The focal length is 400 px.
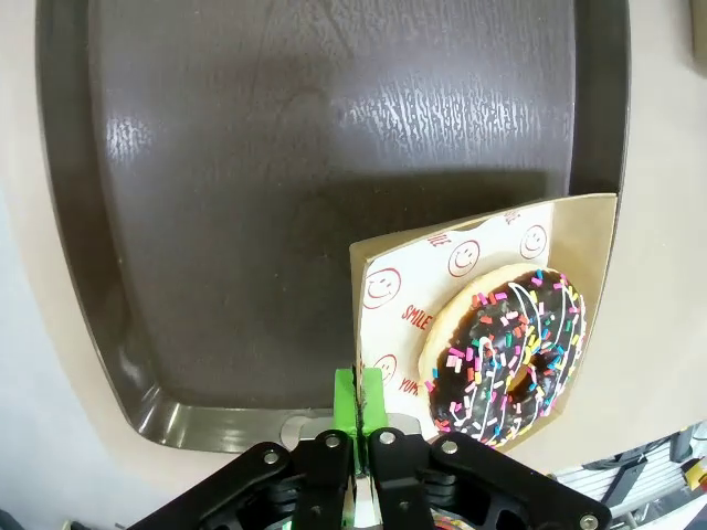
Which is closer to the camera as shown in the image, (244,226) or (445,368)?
(445,368)

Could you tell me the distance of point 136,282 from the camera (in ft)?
0.683

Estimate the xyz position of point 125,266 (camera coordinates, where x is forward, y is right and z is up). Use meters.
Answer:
(0.204, -0.131, 0.002)

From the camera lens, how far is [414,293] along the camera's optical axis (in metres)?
0.152

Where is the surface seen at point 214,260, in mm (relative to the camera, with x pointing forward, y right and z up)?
(204, -73, 5)

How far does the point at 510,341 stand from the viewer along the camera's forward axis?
0.161 m

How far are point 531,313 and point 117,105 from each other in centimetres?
22.3

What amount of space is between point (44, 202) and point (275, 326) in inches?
6.45

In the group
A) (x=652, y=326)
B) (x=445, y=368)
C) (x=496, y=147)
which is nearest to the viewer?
(x=445, y=368)

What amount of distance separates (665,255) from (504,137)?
155 mm

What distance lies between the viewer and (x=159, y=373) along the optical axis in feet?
0.775

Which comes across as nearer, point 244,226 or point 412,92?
point 412,92

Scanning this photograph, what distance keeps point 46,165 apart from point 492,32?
227 millimetres

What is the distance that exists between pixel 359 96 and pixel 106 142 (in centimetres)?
13.3

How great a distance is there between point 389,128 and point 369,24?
5.1cm

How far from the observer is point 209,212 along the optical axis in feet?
0.634

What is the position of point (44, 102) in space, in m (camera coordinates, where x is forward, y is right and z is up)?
(0.141, -0.151, 0.082)

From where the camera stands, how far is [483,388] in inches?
6.42

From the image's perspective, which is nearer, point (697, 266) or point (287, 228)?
point (287, 228)

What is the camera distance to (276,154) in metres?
0.182

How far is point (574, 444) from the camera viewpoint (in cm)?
28.9

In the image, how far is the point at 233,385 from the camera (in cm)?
24.0

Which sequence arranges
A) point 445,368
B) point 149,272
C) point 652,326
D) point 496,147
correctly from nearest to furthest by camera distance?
point 445,368 < point 496,147 < point 149,272 < point 652,326
